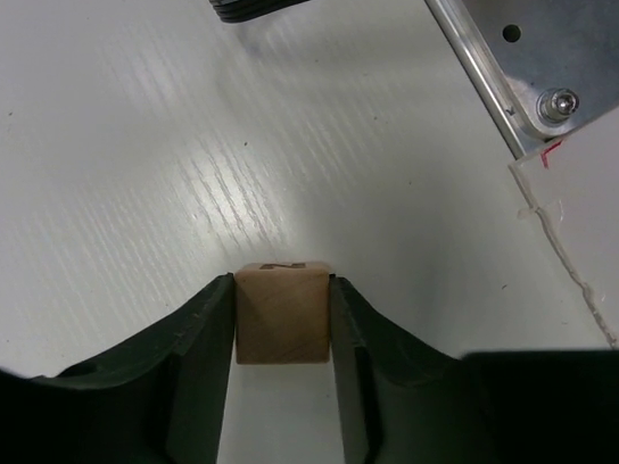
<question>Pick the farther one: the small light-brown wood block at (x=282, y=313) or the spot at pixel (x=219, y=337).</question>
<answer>The small light-brown wood block at (x=282, y=313).</answer>
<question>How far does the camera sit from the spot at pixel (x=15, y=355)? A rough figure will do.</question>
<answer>About 0.17 m.</answer>
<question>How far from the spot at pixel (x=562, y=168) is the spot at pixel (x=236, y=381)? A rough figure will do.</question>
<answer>About 0.14 m.</answer>
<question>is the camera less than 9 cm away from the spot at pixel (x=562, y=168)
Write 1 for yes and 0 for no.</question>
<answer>0</answer>
